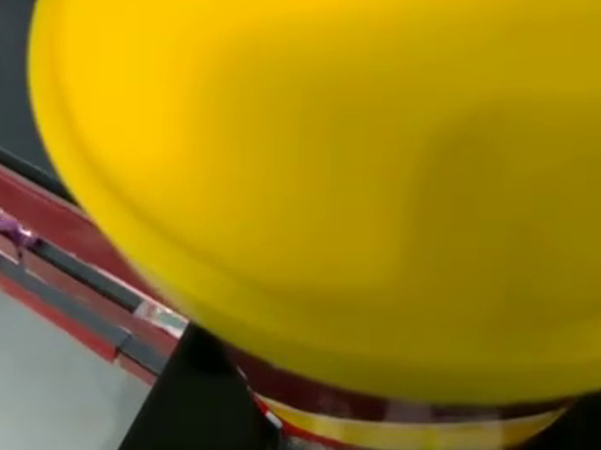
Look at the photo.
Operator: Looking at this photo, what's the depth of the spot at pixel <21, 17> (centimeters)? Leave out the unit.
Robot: 46.5
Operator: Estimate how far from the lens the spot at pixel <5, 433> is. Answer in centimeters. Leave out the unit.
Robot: 123.3
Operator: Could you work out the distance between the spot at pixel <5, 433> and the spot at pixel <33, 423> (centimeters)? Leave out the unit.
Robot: 6.2
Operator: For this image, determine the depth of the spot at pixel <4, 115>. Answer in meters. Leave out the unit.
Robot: 0.406
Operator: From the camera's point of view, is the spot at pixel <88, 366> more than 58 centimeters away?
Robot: Yes
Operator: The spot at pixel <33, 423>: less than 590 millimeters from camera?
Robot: No
